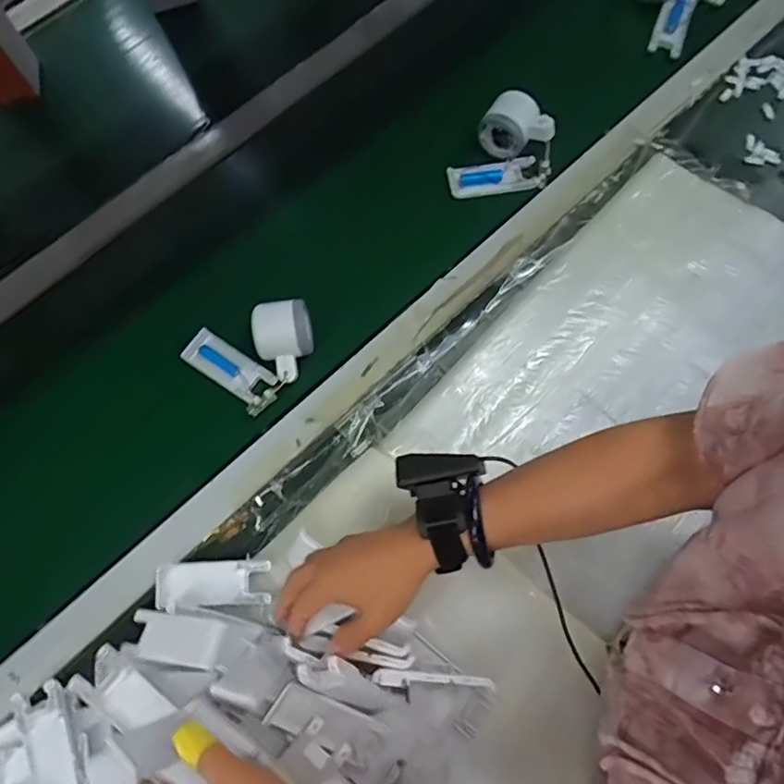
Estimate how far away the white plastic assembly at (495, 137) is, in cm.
64.2
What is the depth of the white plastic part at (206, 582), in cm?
52.0
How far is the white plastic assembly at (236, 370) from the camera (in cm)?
59.0
